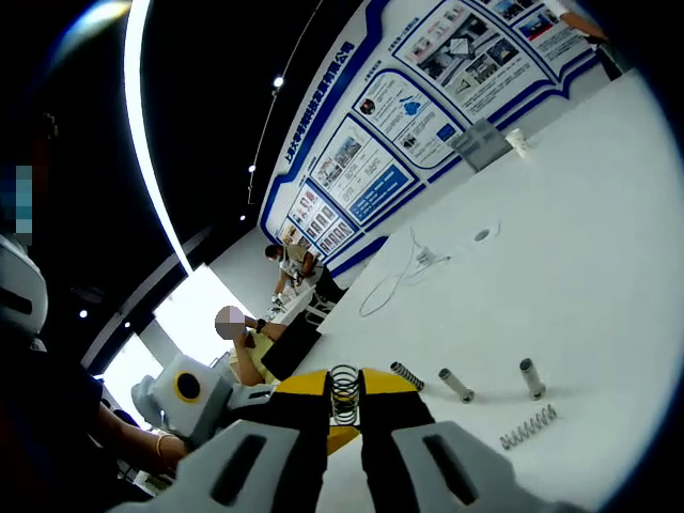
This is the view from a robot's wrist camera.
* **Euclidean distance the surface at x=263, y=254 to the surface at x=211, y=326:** 2.01 m
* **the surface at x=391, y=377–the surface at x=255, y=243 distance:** 5.30 m
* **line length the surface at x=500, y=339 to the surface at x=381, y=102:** 2.32 m
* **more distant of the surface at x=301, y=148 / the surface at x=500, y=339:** the surface at x=301, y=148
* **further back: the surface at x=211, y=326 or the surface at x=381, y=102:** the surface at x=211, y=326
